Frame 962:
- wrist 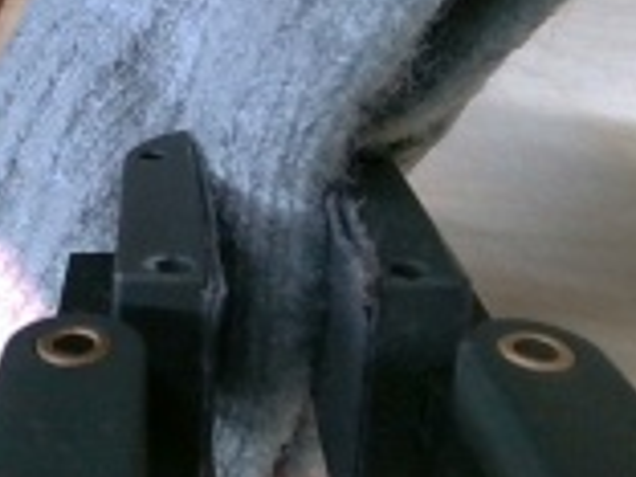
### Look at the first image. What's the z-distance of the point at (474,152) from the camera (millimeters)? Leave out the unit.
213

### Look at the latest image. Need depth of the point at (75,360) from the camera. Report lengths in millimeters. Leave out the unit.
66

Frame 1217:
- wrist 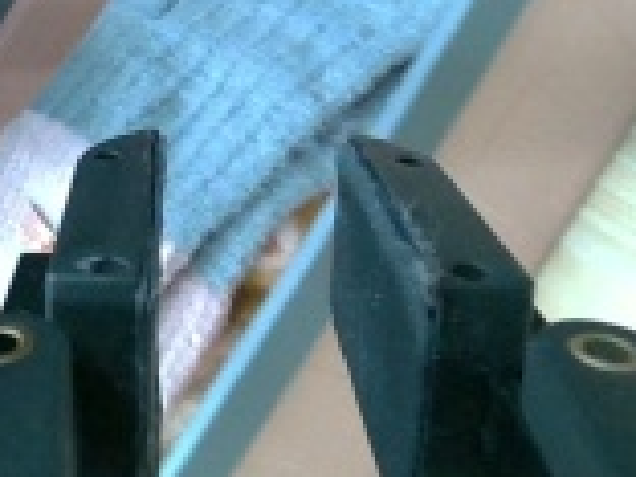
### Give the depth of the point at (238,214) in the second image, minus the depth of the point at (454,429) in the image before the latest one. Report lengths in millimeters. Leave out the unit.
142

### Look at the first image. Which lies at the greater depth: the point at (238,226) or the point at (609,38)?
point at (609,38)

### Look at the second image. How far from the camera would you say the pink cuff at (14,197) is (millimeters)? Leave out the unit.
242

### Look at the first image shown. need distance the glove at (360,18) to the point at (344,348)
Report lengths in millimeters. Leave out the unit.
33

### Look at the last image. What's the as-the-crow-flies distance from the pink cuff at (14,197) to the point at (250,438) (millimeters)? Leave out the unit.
108

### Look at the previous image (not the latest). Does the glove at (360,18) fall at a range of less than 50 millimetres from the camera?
no

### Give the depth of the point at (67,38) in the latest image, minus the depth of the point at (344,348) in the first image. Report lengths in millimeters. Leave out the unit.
230

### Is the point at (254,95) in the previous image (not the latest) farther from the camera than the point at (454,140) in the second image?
no

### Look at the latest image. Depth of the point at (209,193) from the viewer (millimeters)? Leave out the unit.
216

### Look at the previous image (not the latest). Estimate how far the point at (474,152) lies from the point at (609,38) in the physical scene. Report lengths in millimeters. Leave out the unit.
38

